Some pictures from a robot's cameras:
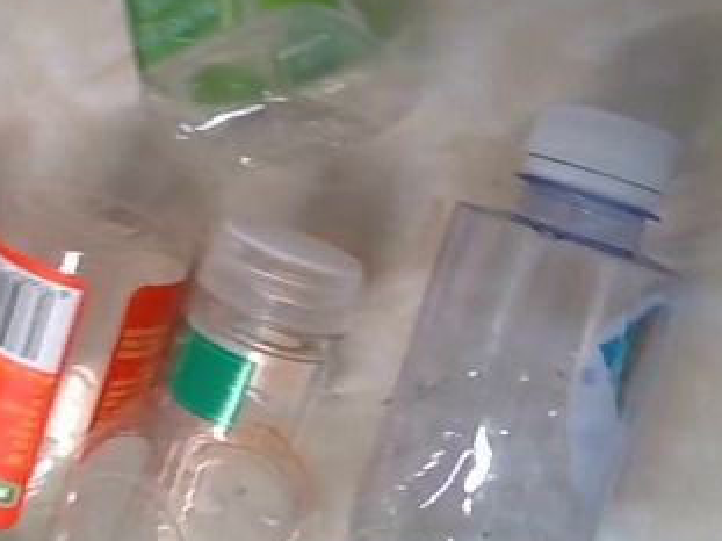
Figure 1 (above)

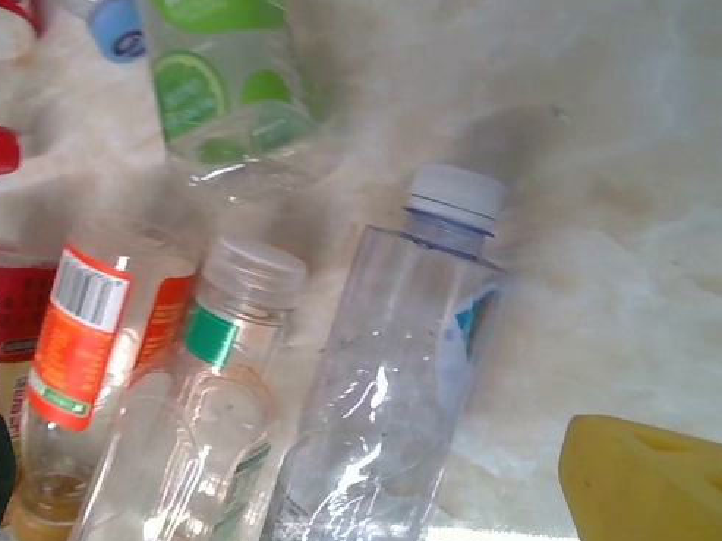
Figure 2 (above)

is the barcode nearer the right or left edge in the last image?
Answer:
Left.
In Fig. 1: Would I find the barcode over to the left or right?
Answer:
Left.
